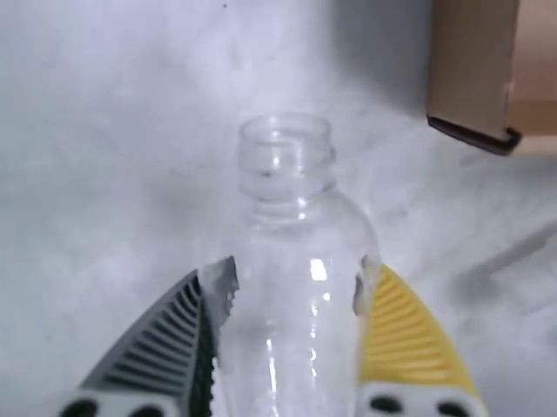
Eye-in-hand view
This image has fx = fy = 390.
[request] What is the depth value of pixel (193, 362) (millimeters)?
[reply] 88 millimeters
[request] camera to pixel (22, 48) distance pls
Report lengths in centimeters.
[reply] 13.3 centimeters
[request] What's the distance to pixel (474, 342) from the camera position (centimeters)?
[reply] 16.8 centimeters
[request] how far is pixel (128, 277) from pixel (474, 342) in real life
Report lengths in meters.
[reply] 0.147 meters
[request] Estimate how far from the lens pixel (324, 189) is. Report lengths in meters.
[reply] 0.140 meters
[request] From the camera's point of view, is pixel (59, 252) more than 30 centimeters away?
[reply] No
